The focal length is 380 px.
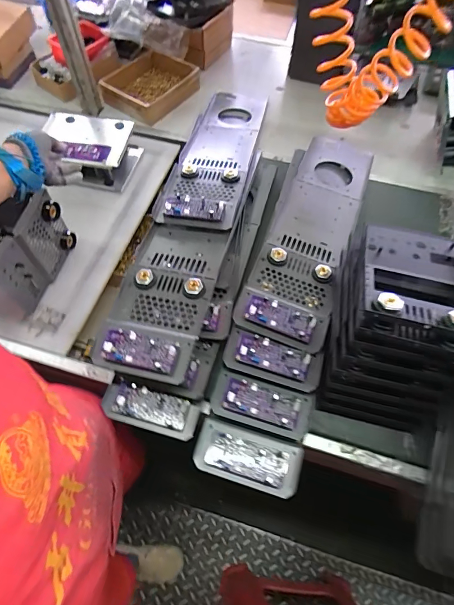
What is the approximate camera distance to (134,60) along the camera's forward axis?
3.646ft

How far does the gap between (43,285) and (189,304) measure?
320 millimetres

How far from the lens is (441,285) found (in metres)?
0.527

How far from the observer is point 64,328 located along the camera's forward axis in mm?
703

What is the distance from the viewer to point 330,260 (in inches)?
27.89

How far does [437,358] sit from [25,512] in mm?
470

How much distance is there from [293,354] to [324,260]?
0.717ft

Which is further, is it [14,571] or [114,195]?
[114,195]

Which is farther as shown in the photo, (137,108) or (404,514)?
(404,514)

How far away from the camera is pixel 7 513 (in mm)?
246

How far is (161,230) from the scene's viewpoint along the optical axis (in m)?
0.708

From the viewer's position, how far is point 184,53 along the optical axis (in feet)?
3.519

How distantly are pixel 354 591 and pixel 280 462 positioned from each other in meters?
0.883

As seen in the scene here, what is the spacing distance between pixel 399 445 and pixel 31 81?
1272 millimetres

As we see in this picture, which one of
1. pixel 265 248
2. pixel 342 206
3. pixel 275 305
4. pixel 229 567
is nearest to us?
pixel 275 305

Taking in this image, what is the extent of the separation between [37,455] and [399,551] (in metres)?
1.248

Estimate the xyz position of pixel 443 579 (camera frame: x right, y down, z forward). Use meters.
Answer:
(0.625, 0.800, 1.086)

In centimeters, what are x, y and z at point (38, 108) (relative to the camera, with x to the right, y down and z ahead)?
(-52.3, -54.0, 104.5)

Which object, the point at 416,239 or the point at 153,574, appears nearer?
the point at 416,239

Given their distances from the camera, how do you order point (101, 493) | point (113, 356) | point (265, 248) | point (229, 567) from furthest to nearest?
point (229, 567), point (265, 248), point (113, 356), point (101, 493)

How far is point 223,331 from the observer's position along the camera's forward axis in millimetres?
659

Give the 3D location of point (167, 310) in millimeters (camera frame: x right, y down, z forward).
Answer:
(-97, 13, 613)

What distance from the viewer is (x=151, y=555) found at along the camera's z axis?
42.29 inches
